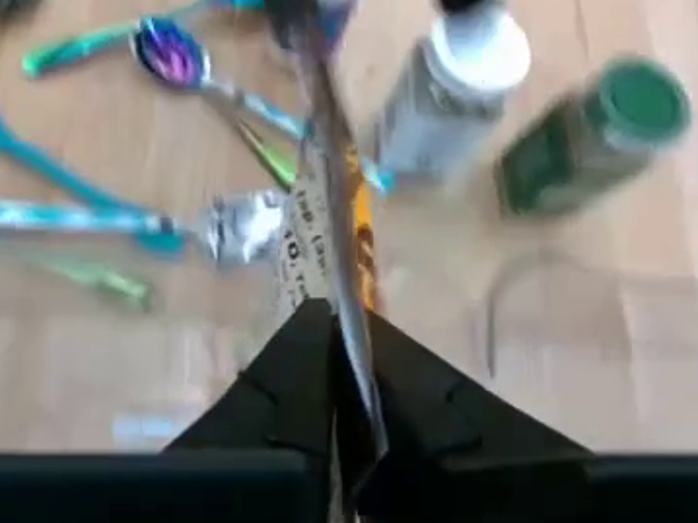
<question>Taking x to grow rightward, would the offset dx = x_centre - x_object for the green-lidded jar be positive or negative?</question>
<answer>negative</answer>
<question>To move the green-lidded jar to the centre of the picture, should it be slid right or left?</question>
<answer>left</answer>
